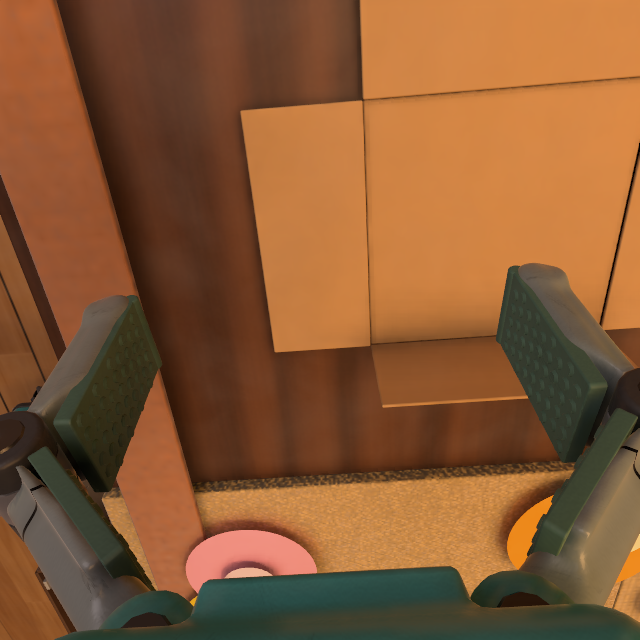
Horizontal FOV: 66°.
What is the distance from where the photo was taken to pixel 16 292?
1151mm

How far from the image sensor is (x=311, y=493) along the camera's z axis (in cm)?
35.6

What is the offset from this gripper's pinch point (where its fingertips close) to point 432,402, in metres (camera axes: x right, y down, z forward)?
(0.056, 0.044, 0.116)

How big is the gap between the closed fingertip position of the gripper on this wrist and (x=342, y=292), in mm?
152

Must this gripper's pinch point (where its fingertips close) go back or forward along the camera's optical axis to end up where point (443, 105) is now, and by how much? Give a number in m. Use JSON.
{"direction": "forward", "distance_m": 0.105}

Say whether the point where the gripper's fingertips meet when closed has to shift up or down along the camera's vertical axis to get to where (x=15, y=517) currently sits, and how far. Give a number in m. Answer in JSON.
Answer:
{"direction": "down", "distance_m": 0.037}

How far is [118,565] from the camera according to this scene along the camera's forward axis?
2.95 inches

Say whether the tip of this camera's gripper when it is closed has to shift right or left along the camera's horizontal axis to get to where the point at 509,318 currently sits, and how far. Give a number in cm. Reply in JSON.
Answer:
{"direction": "right", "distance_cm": 4.8}

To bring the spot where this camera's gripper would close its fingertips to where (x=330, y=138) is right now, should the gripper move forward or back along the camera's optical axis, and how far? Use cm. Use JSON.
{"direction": "forward", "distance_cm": 11.0}

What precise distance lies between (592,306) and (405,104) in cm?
16.4

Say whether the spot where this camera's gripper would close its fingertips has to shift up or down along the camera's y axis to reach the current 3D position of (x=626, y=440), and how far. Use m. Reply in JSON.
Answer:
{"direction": "down", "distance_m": 0.022}

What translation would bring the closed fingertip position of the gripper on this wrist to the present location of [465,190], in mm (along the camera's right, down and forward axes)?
(76, -67, 125)

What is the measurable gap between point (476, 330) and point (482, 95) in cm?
13.2

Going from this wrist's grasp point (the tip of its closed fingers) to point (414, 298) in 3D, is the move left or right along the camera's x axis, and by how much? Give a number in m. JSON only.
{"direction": "right", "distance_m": 0.055}

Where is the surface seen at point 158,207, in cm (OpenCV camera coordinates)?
(-8.8, -6.1, 26.8)

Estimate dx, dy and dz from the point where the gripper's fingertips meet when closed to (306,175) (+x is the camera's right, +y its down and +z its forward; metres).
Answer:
(-0.008, -0.073, 0.119)

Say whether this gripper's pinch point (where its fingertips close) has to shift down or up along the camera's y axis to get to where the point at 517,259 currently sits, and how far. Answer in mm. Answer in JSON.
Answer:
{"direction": "up", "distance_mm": 33}

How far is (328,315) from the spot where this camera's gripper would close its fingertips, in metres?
0.158

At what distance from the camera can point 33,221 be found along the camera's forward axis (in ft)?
0.829

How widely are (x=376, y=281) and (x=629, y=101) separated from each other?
5.99 inches
